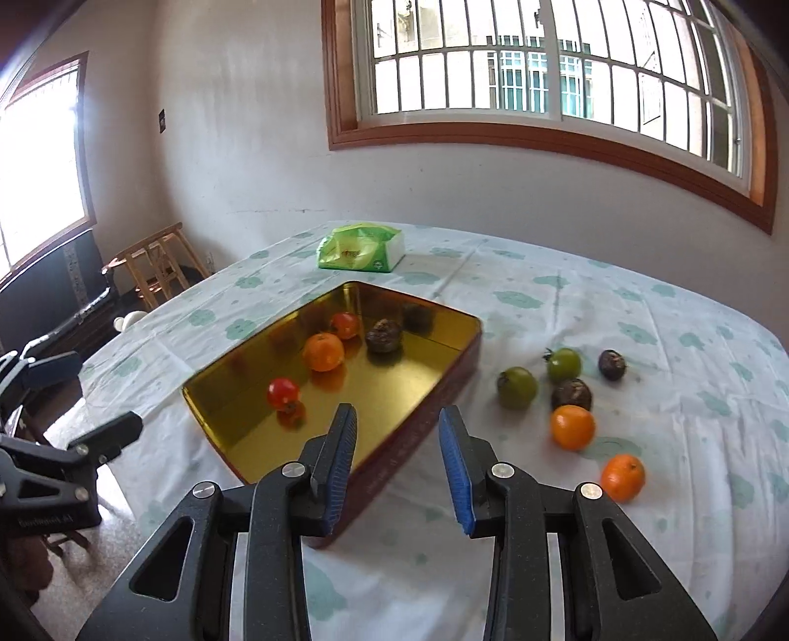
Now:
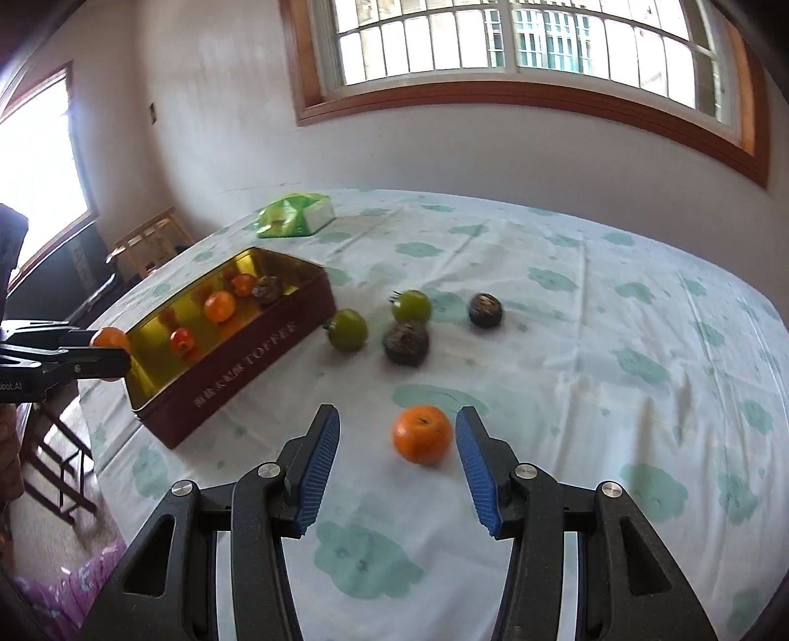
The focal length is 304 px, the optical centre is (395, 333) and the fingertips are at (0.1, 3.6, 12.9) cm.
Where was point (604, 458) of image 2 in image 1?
[711, 472]
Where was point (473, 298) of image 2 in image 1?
[600, 354]
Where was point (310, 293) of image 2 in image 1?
[474, 347]
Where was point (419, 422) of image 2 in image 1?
[630, 468]
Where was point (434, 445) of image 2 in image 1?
[640, 485]
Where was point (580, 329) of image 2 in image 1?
[672, 377]
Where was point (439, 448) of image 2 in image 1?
[641, 485]
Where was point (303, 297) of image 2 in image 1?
[471, 351]
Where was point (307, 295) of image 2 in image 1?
[472, 349]
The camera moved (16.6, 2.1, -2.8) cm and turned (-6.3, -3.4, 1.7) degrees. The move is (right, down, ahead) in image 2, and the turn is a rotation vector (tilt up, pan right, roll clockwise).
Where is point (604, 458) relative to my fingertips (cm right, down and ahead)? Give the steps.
In image 1: (711, 472)
Lens distortion: too large to triangulate
Depth ≈ 16.2 cm
Right of the camera ≈ 14.6 cm
Down from the camera ≈ 8.7 cm
Offset = (right, down, depth) - fingertips = (14.6, 8.7, 16.2) - (0.1, 3.6, 12.9) = (14.5, 5.1, 3.3) cm
Between the fingers? no
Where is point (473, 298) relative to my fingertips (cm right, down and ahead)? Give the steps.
In image 1: (600, 354)
Lens distortion: too large to triangulate
Depth ≈ 28.7 cm
Right of the camera ≈ 7.5 cm
Down from the camera ≈ -3.4 cm
Offset = (right, down, depth) - fingertips = (7.5, -3.4, 28.7) - (0.1, 3.6, 12.9) = (7.4, -7.0, 15.8) cm
Between the fingers? no
